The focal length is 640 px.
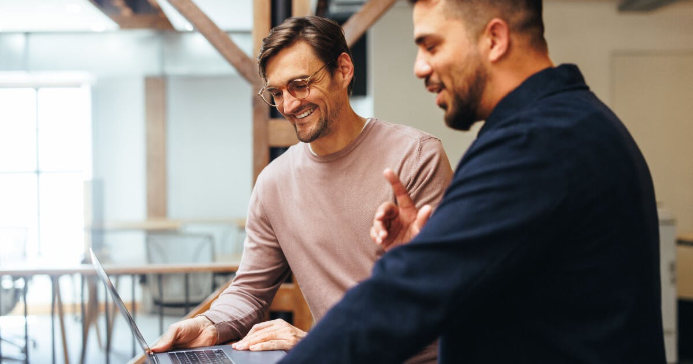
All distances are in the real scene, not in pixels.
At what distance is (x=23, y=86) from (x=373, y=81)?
420cm

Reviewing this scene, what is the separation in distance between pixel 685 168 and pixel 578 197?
6.09 meters

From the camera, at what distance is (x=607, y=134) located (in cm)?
74

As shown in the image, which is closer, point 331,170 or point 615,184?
point 615,184

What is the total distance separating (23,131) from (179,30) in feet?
6.88

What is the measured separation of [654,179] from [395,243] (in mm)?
5826

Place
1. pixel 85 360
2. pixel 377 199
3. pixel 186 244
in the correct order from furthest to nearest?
pixel 186 244 → pixel 85 360 → pixel 377 199

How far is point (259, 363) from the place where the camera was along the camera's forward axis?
3.82 ft

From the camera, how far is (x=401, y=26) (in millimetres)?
5836

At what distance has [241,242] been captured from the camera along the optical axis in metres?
7.45

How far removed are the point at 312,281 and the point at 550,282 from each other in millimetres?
858

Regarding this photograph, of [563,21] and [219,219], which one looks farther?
[219,219]

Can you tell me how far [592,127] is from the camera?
0.74 m

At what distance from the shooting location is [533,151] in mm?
716

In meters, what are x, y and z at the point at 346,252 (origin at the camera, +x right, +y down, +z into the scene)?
(0.00, 0.16, 1.50)

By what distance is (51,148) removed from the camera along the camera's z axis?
7.34 m

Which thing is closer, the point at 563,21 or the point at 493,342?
the point at 493,342

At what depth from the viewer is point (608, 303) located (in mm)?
731

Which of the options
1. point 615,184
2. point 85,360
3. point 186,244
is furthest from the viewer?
point 186,244

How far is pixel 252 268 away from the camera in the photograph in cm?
158

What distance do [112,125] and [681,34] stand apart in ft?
20.0

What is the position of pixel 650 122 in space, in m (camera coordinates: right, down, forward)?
(2.86, -0.56, 6.04)

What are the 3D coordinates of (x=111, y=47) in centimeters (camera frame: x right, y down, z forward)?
(-273, -157, 747)
